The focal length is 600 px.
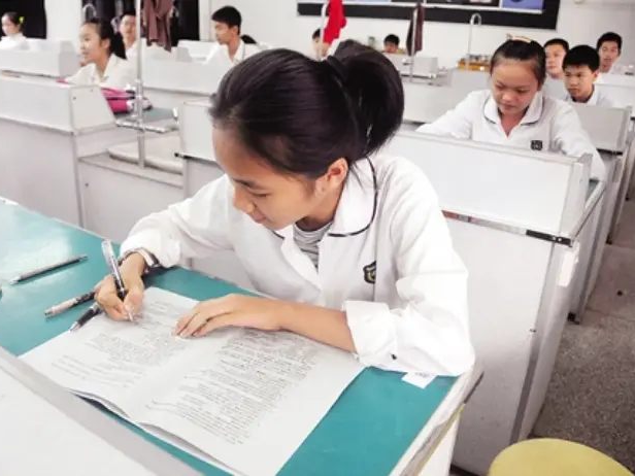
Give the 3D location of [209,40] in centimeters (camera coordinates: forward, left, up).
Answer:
(854, 154, 283)

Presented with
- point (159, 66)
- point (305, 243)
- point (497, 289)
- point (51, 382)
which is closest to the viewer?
point (51, 382)

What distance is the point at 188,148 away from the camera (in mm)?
2192

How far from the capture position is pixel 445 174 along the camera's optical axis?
66.1 inches

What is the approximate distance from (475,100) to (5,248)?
1901 millimetres

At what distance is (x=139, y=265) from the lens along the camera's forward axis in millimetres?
1142

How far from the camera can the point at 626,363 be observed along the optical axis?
7.92 ft

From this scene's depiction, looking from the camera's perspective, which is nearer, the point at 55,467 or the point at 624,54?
the point at 55,467

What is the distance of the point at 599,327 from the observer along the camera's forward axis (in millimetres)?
2707

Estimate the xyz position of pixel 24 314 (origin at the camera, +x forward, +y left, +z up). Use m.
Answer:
(1.02, 0.50, -0.13)

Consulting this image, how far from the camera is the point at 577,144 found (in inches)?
84.2

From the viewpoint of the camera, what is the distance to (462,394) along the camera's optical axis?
0.91m

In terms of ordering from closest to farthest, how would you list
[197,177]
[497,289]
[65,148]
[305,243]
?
[305,243] < [497,289] < [197,177] < [65,148]

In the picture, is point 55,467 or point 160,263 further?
point 160,263

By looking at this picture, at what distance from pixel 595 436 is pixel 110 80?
3120 millimetres

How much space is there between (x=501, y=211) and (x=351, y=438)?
3.36 feet

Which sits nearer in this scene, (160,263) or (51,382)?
(51,382)

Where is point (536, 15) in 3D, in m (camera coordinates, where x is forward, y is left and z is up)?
(6.78, -2.45, 2.48)

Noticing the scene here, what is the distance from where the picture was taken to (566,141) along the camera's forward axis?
2167mm

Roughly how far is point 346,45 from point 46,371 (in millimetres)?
691

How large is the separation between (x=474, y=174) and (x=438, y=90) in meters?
1.46

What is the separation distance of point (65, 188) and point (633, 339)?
8.51 feet

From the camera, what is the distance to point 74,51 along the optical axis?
6261 millimetres
